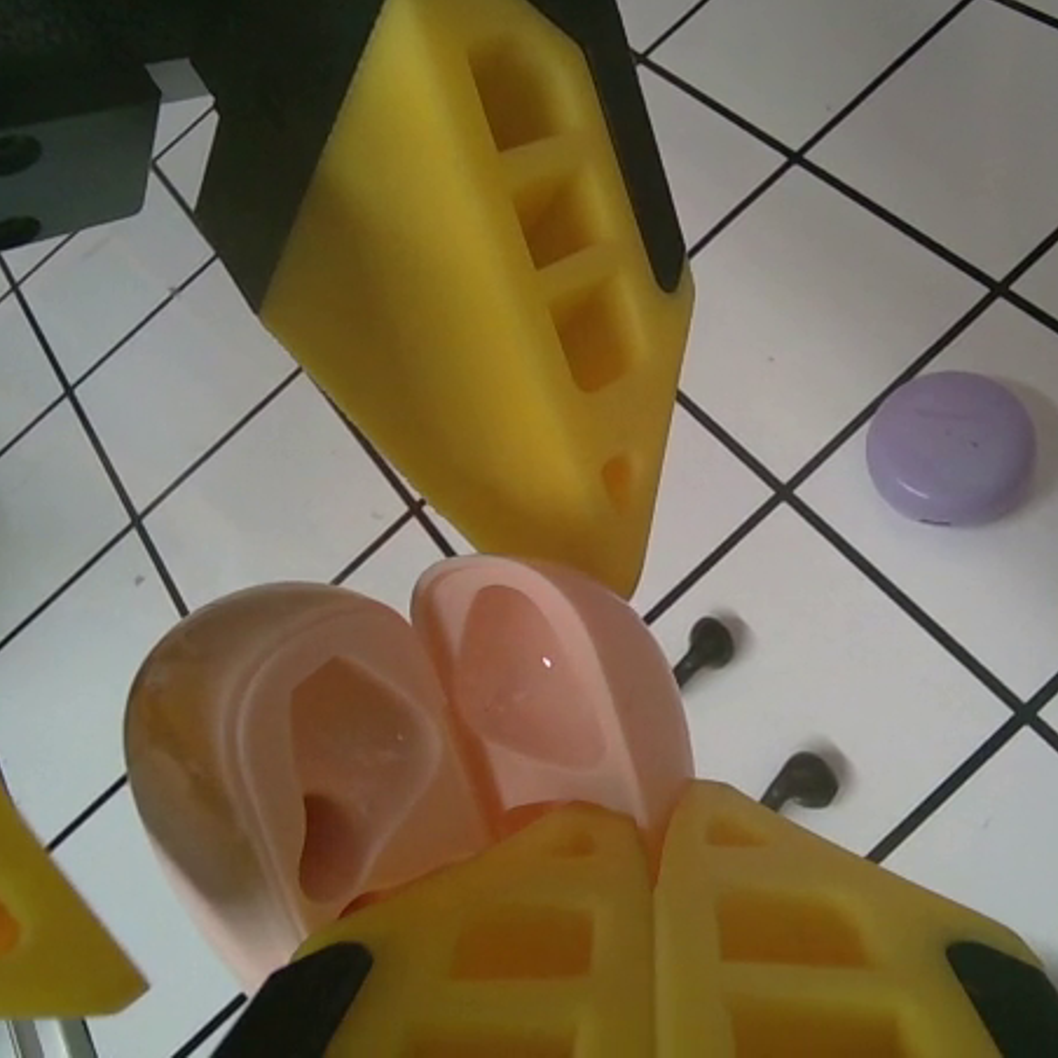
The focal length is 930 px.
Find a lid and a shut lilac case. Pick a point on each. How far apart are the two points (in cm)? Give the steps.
Lid: at (555, 661), depth: about 8.4 cm
Shut lilac case: at (956, 445), depth: about 27.2 cm
Difference across the image: about 10.7 cm
Depth difference = 27.2 - 8.4 = 18.8 cm
Total distance = sqrt(difference across the image^2 + depth difference^2) = sqrt(10.7^2 + 18.8^2) = 21.6 cm
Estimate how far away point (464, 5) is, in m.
0.08
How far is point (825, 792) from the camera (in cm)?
26.2
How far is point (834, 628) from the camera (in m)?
0.28
